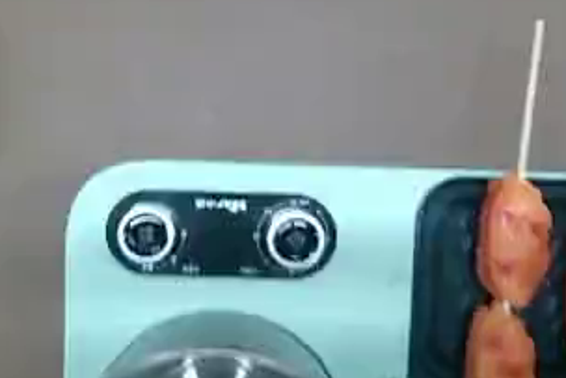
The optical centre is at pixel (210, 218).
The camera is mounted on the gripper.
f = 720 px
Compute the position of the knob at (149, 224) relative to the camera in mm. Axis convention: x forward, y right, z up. (427, -36, -4)
